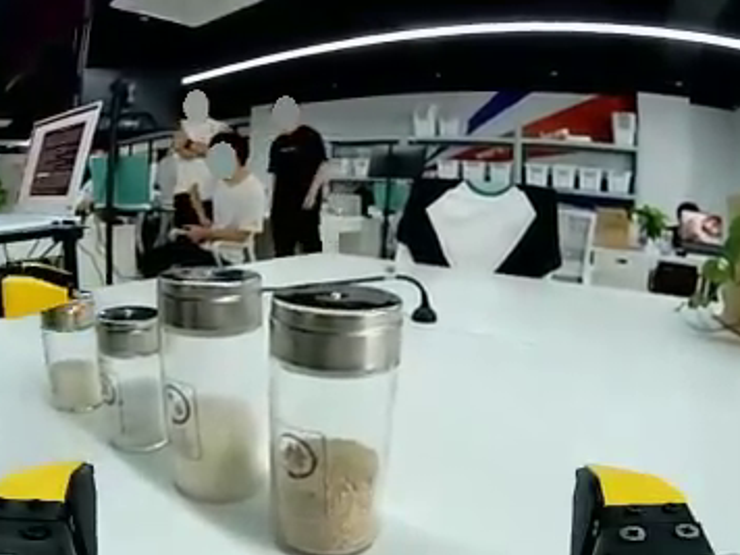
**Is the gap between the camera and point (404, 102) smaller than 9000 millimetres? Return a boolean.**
true

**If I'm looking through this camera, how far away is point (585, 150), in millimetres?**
Looks like 4328 millimetres.

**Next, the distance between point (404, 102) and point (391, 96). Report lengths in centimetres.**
Close to 19.1 centimetres.

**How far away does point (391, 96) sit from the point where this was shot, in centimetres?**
Approximately 516.8 centimetres.

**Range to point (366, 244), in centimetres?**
Estimated at 433.2 centimetres.

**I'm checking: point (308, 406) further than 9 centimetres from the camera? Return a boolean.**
true

